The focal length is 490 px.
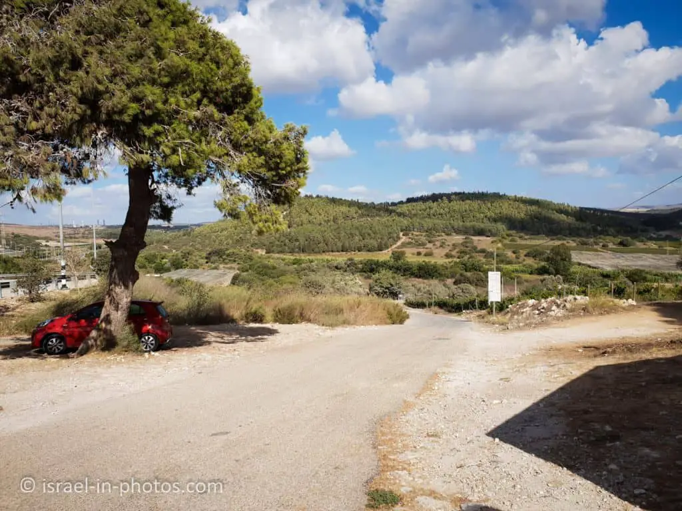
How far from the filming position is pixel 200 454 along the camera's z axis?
5387 millimetres

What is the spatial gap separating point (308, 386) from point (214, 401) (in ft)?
6.21

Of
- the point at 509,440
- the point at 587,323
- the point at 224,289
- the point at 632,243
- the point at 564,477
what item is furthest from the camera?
the point at 632,243

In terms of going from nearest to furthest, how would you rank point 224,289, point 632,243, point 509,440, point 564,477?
point 564,477, point 509,440, point 224,289, point 632,243

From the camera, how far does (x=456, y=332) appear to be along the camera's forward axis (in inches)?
810

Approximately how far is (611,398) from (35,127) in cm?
1093

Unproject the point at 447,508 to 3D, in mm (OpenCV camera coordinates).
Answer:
(916, 2184, 4266)

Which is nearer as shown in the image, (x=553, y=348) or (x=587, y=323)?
(x=553, y=348)

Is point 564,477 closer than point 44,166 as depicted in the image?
Yes

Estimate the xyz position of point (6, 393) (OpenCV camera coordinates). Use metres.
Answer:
(-5.47, 2.26, 8.09)

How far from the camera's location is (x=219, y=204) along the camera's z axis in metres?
11.4

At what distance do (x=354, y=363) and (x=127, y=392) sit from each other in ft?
16.6

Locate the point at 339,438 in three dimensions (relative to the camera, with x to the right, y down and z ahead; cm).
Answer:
(-2, 225, 610)

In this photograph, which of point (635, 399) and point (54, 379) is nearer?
point (635, 399)

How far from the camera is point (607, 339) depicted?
1425cm

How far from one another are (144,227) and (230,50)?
16.1ft

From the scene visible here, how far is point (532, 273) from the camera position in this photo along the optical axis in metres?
68.8

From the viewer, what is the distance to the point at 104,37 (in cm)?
1005

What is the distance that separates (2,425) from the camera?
6.40 meters

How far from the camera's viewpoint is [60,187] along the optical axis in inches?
382

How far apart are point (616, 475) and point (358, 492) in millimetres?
2467

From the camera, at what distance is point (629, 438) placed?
220 inches

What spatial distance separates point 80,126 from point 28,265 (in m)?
18.8
